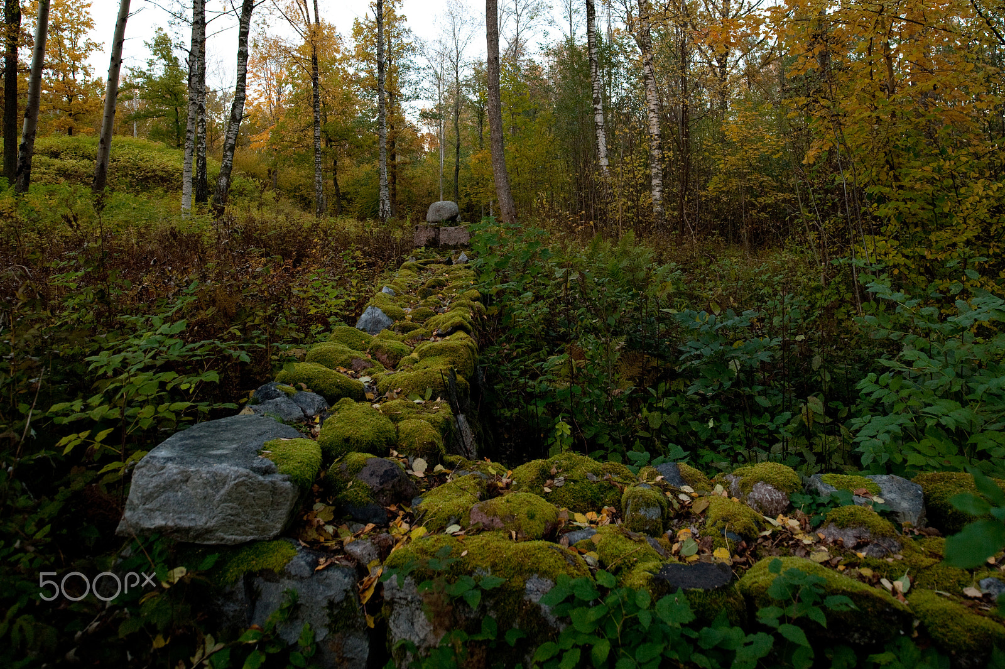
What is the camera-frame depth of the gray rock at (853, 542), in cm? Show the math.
Opposite edges: (827, 525), (897, 553)
Actual size across the line of sight: about 29.1 cm
Size in pixels = sqrt((897 - 827)^2 + (553 - 525)^2) = 75 px
Focal length: about 500 px
Distance from the camera = focal length * actual size / size in pixels = 500 * 29.1 / 75 = 194.0 cm
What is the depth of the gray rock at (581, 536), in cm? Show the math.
Opposite edges: (562, 544), (596, 532)
Actual size across the line of sight: about 15.3 cm
Size in pixels = sqrt((596 - 562)^2 + (544 - 532)^2) = 36 px
Distance from the camera = focal length * actual size / size in pixels = 500 * 15.3 / 36 = 212.5 cm
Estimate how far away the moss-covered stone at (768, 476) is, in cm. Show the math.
Opposite edges: (732, 474), (796, 473)
Actual size across the line of sight: about 30.6 cm
Size in pixels = sqrt((796 - 732)^2 + (474 - 473)^2) = 64 px
Distance from the camera = focal length * actual size / size in pixels = 500 * 30.6 / 64 = 239.1 cm
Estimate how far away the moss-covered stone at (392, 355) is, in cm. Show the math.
Opposite edges: (370, 343), (396, 365)
Actual size across the line of sight: about 29.2 cm
Size in pixels = sqrt((396 - 370)^2 + (365 - 343)^2) = 34 px
Distance from the camera = focal length * actual size / size in pixels = 500 * 29.2 / 34 = 429.4 cm
